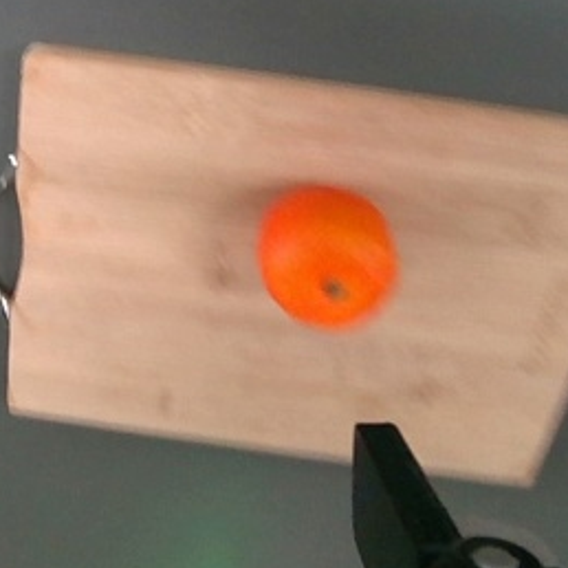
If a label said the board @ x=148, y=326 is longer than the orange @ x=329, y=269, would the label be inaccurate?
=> No
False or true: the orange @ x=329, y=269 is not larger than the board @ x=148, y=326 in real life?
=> True
